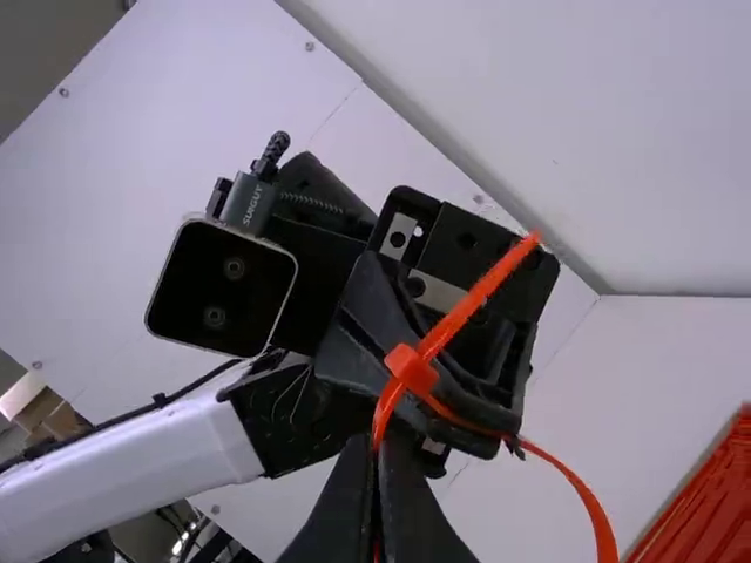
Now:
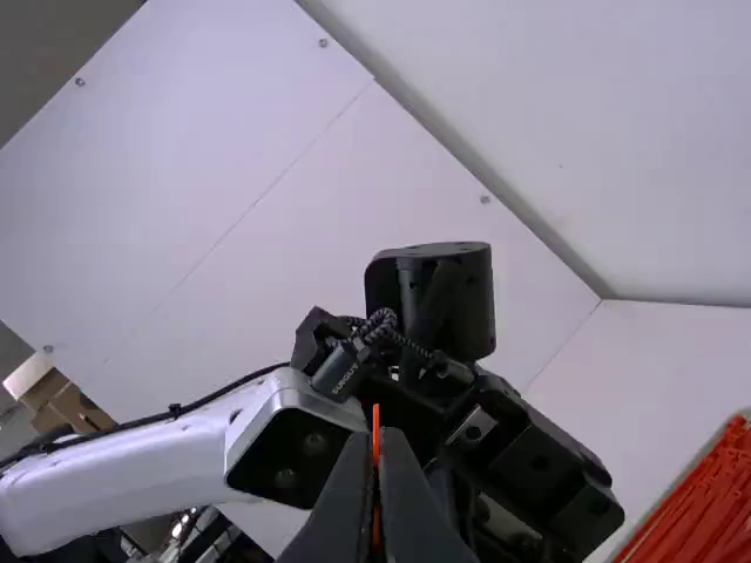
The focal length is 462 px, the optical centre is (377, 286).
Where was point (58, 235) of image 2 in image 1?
[44, 248]
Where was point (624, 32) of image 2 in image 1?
[614, 19]
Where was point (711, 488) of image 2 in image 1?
[724, 482]
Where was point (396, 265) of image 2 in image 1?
moved
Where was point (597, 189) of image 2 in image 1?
[592, 183]
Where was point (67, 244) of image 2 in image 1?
[54, 257]
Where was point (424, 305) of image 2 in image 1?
moved
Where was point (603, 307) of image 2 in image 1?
[602, 304]
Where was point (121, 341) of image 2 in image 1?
[112, 355]
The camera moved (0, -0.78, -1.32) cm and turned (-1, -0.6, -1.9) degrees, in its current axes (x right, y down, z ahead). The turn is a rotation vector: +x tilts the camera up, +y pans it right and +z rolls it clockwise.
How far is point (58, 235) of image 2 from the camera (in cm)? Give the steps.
Match in image 1: (44, 248)
Lens distortion: small
Corrected for the turn = (44, 248) rotated by (1, 0.6, 1.9) degrees = (52, 229)
Shift in x = 52 - 58 = -6 px, too small to triangulate
Estimated depth ~ 81.0 cm
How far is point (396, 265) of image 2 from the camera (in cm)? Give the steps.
Match in image 1: it moved, so can't triangulate
Estimated depth ~ 23.9 cm
